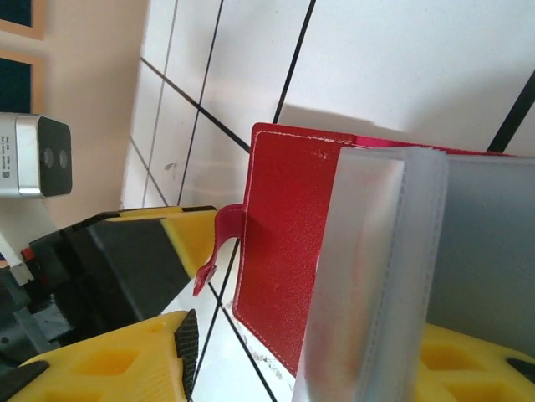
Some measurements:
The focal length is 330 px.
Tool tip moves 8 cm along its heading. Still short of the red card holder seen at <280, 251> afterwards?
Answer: No.
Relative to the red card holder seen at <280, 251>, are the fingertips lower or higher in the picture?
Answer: Lower.
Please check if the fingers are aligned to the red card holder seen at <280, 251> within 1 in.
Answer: Yes.
